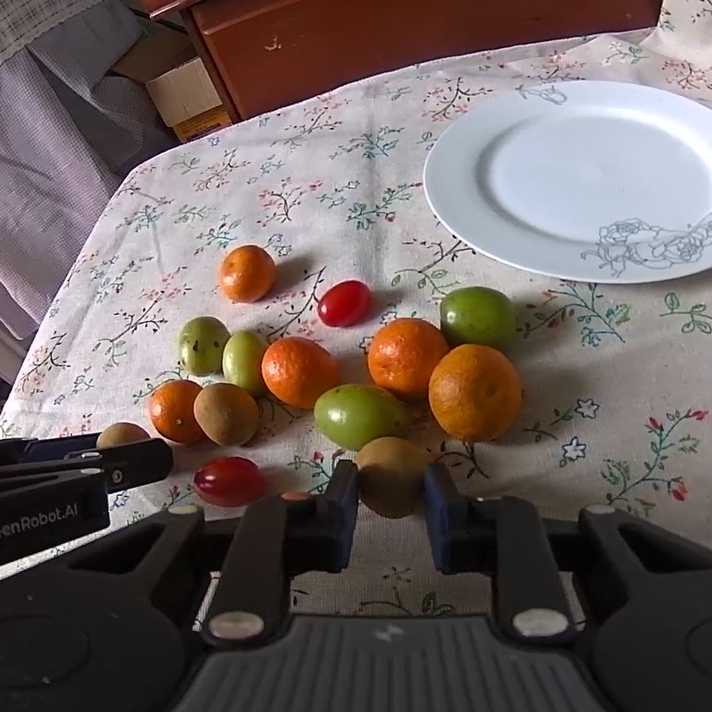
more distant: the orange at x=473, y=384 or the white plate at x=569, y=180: white plate
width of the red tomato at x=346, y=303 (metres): 0.025
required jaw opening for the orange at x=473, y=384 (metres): 0.033
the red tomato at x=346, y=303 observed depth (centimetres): 24.6
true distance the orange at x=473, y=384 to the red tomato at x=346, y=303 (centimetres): 9.3
